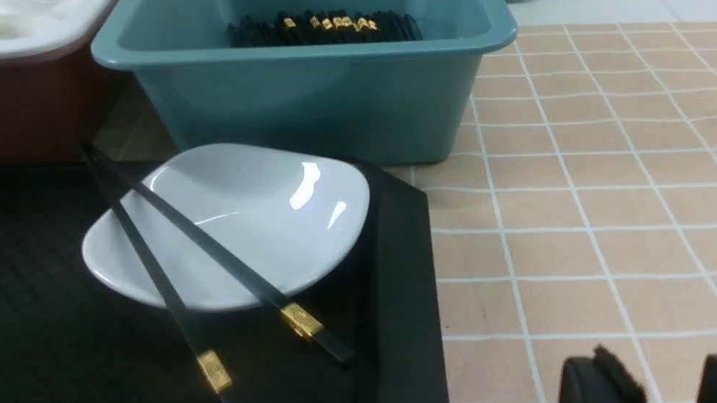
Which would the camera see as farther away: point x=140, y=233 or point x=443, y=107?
point x=443, y=107
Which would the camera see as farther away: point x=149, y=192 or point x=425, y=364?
point x=149, y=192
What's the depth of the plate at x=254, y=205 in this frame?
37.1 cm
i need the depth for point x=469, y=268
33.9 cm
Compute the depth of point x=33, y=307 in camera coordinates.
32.6 cm
